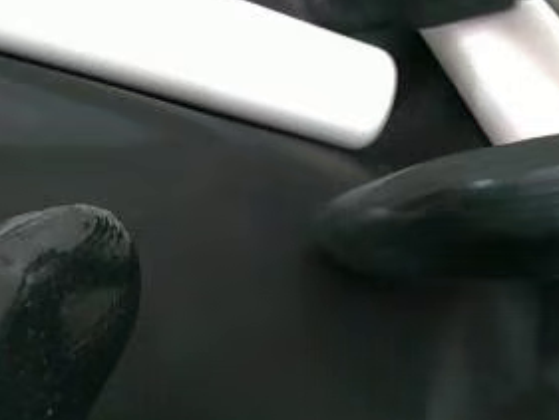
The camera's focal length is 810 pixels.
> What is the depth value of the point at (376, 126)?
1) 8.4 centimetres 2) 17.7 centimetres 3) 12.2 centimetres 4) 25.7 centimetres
2
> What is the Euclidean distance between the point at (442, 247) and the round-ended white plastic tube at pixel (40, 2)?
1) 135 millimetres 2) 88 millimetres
2
